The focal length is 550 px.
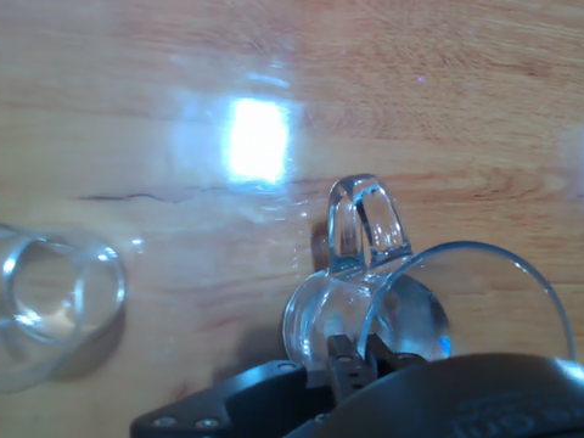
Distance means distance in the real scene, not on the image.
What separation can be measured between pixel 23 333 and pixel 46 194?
98 millimetres

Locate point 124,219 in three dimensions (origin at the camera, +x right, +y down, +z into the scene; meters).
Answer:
(-0.116, 0.000, 0.376)

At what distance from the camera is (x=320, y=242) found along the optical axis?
0.385 meters

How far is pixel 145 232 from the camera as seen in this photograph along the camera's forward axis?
0.377 meters

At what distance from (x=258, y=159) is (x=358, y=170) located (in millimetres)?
70

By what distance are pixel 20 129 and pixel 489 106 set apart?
0.325 metres

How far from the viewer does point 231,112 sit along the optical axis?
38.1 cm

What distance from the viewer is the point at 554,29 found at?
0.397 metres

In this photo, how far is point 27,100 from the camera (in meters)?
0.370

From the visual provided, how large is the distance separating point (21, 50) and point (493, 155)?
1.096 ft

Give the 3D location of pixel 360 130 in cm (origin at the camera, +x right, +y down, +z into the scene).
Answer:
(4.8, -6.2, 38.7)

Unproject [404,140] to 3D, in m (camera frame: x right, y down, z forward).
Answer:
(0.078, -0.055, 0.390)

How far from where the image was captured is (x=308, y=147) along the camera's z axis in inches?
15.14

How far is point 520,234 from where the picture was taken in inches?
15.57

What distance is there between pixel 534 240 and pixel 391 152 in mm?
118

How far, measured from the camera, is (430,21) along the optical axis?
391mm

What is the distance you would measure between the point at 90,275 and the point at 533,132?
32.4cm

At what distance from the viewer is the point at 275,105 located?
38.3 cm
